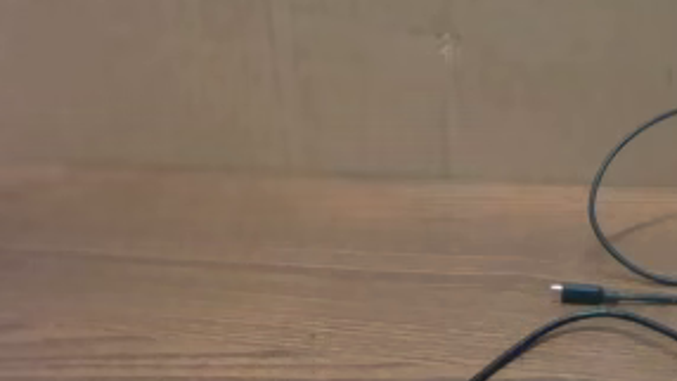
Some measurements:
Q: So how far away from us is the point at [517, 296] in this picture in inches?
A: Roughly 18.5 inches.
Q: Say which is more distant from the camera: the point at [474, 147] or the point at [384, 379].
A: Looks like the point at [474, 147].
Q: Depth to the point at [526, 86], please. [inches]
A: It's 23.7 inches away.
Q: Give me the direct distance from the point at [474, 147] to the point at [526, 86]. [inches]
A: About 2.7 inches, straight-line.
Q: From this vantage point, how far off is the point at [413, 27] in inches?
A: About 24.4 inches from the camera.
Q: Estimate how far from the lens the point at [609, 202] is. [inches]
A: The camera is 22.6 inches from the point at [609, 202].
